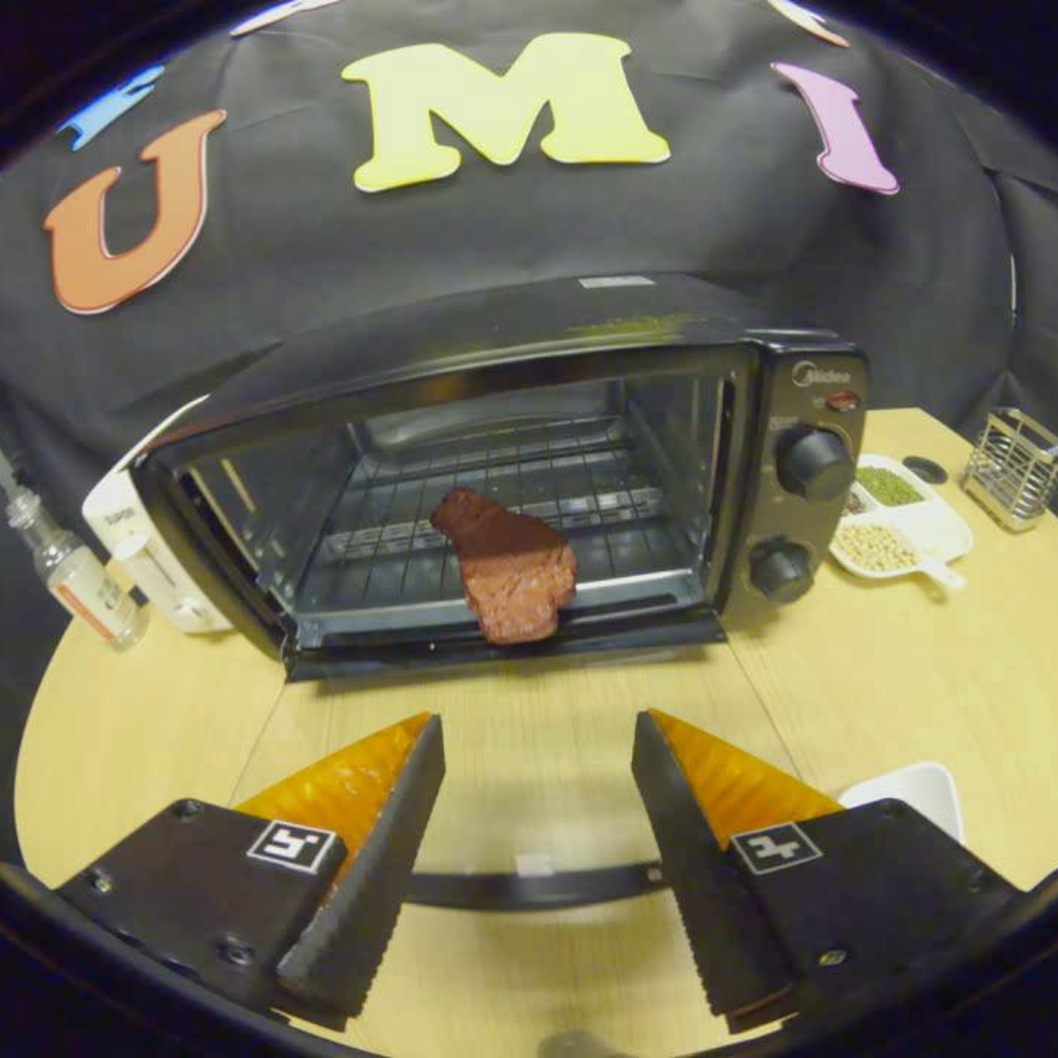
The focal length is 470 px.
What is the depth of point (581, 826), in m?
0.182
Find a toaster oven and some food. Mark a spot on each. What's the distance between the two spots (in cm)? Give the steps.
Toaster oven: at (534, 485), depth ≈ 35.4 cm
Food: at (507, 566), depth ≈ 24.1 cm
Offset in the image plane ≈ 6.2 cm
Depth offset = 35.4 − 24.1 = 11.3 cm
Total distance = √(offset in the image plane² + depth offset²) = √(6.2² + 11.3²) = 12.9 cm
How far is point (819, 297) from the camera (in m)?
0.465
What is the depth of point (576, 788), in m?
0.201
